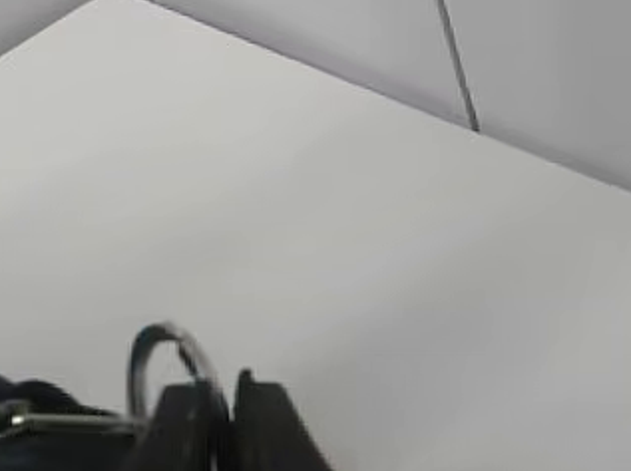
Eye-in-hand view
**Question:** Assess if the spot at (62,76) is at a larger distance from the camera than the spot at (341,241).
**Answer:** yes

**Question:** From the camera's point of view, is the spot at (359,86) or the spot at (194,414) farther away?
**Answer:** the spot at (359,86)

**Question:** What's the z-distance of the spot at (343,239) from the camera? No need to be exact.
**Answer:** 40 centimetres

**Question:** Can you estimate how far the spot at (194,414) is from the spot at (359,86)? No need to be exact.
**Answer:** 40 centimetres

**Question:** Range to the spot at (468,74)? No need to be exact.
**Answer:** 42 centimetres

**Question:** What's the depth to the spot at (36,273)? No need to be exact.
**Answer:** 46 centimetres

